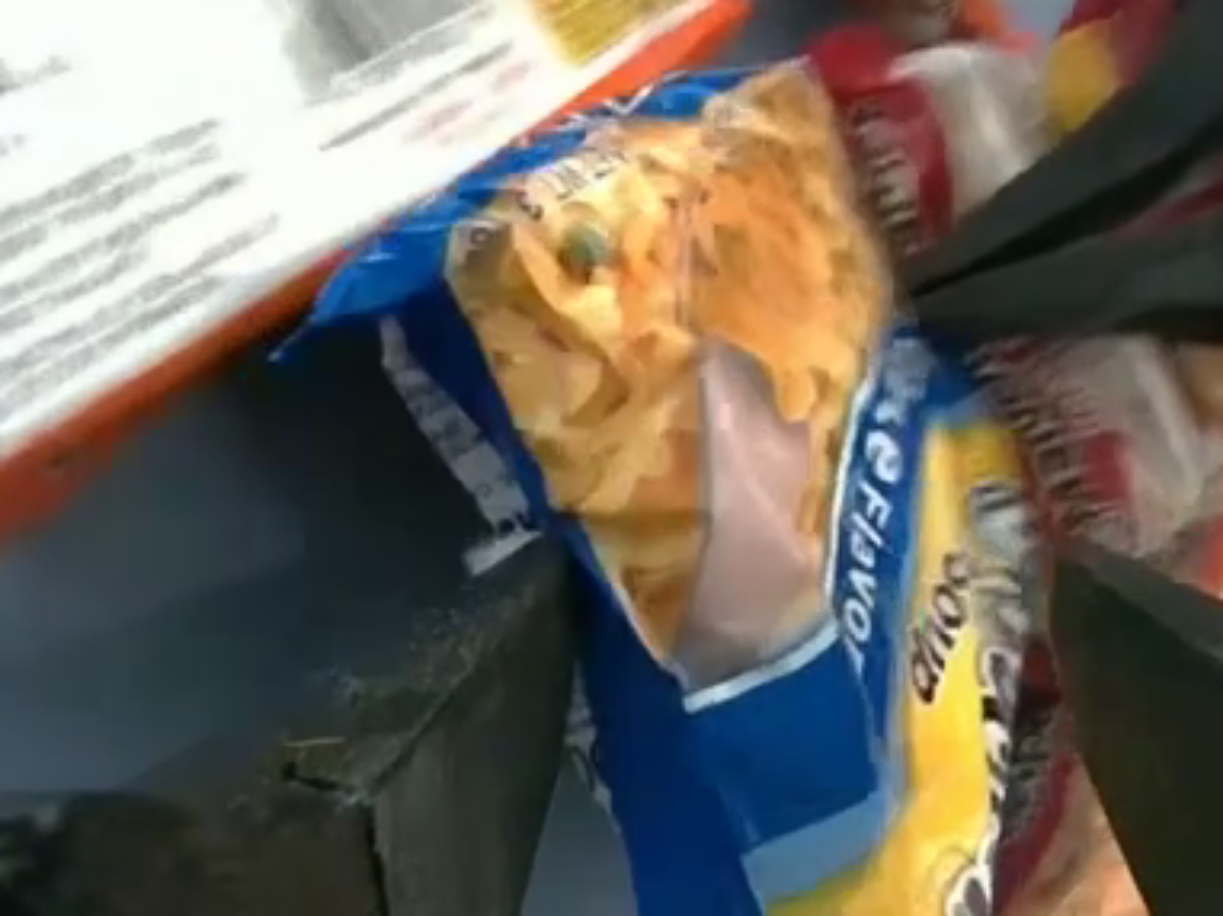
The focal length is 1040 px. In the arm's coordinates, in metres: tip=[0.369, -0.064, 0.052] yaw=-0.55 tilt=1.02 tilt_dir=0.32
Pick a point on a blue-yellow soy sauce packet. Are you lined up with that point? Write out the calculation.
Blue-yellow soy sauce packet: at (715, 424)
Spot straight below the gripper: (801, 583)
Offset right in the image ~ -0.012 m
Offset up in the image ~ 0.015 m
Image right, in the arm's axes = (cos(yaw), sin(yaw)) = (cos(-0.55), sin(-0.55)) = (0.853, -0.523)
Image up, in the arm's axes = (-sin(yaw), cos(yaw)) = (0.523, 0.853)
Move = offset right * image right + offset up * image up = -0.012 * (0.853, -0.523) + 0.015 * (0.523, 0.853) = (-0.002, 0.019) m
Goal = tip + move = (0.369, -0.064) + (-0.002, 0.019) = (0.367, -0.045) m
Length of the move = sqrt((-0.002)**2 + 0.019**2) = 0.019 m
Lined up (within 0.02 m)? 0.019 < 0.02, so yes
